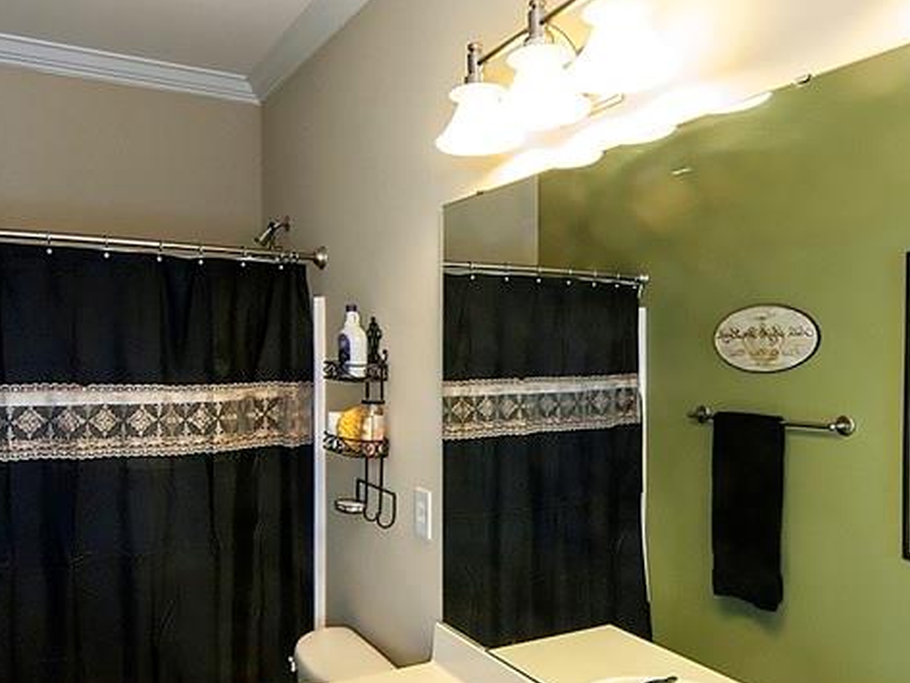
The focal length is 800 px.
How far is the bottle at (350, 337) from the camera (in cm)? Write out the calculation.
Endpoints: (355, 304), (351, 379)
Actual size ≈ 21.8 cm
Size in pixels = √((355 - 351)² + (379 - 304)²) = 75 px
Depth = focal length × actual size / size in pixels = 800 × 21.8 / 75 = 232.5 cm
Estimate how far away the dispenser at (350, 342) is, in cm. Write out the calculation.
Endpoints: (355, 304), (351, 379)
Actual size ≈ 21.8 cm
Size in pixels = √((355 - 351)² + (379 - 304)²) = 75 px
Depth = focal length × actual size / size in pixels = 800 × 21.8 / 75 = 232.5 cm
